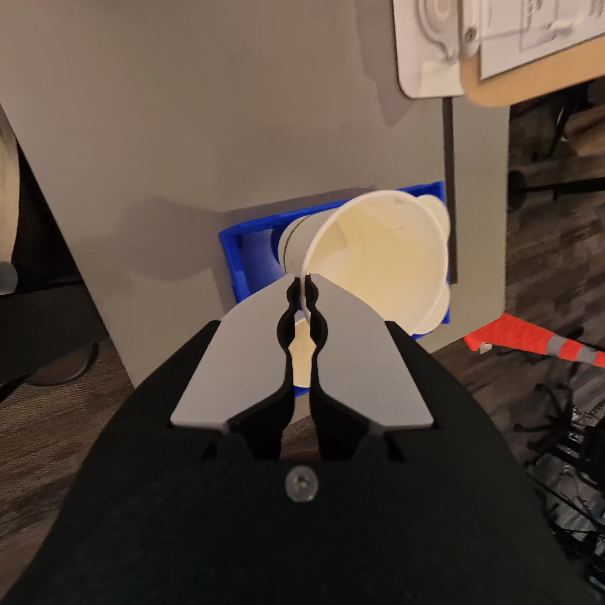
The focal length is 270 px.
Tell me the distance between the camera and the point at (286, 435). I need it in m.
About 1.4 m
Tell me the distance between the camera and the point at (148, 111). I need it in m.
About 0.3 m
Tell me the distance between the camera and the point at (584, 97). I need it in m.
About 1.5 m
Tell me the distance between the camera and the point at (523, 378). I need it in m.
About 2.2 m
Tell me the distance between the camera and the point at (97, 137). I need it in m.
About 0.3 m
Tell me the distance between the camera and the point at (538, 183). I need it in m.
About 1.7 m
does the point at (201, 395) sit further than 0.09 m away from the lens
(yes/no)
No
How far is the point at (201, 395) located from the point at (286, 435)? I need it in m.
About 1.5 m
